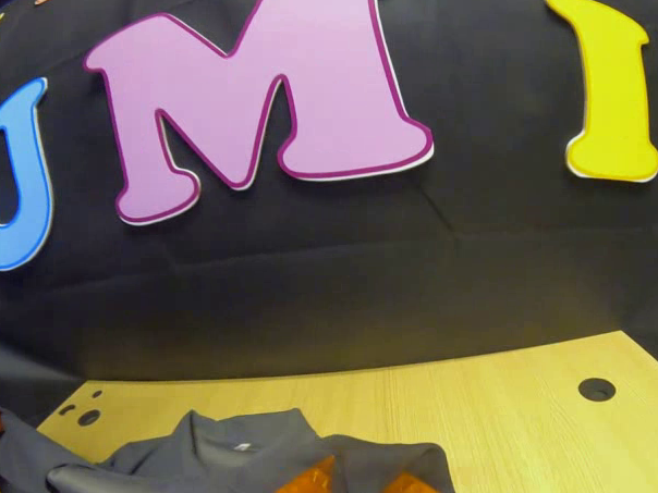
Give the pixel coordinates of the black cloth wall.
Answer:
(361, 280)

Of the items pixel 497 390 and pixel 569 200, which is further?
pixel 497 390

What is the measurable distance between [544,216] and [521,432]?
0.952 ft

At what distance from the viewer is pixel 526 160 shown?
32.6 cm

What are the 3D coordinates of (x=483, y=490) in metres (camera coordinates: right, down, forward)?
(0.150, 0.262, 0.235)

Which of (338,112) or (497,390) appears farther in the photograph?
(497,390)

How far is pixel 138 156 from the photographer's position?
34.7 centimetres

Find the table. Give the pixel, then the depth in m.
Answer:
(579, 476), 0.206 m

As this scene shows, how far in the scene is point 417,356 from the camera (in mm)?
476

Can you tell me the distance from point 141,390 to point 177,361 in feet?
0.512

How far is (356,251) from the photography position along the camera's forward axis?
0.394 meters

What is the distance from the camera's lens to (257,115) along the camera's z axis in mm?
327

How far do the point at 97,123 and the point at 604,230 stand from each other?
2.111ft

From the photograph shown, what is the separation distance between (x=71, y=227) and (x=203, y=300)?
23.2 cm

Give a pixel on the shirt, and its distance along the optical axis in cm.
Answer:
(220,454), 35.9 cm

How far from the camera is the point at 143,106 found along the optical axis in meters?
0.323

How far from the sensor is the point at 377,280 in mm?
412

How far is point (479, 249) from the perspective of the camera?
38.2 cm

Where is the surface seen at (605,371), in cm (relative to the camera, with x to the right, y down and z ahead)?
(39.5, 18.0, 35.2)
